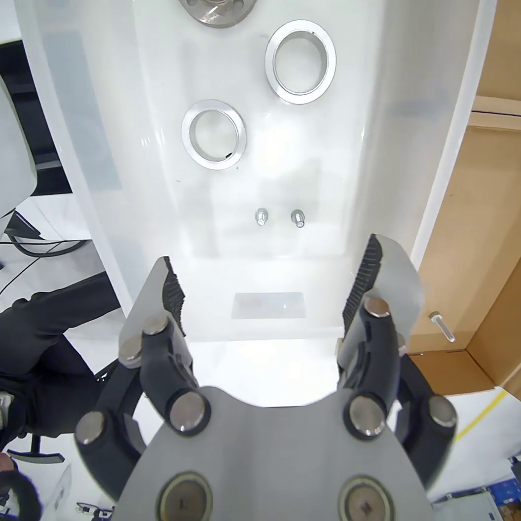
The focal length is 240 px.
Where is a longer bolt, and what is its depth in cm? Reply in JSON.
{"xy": [442, 326], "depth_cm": 29.0}
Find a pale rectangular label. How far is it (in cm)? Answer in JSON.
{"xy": [270, 306], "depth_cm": 20.0}
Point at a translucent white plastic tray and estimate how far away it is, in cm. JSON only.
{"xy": [410, 123], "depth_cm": 14.5}
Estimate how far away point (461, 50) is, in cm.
9.9
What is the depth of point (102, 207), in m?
0.130
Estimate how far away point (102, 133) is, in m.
0.130
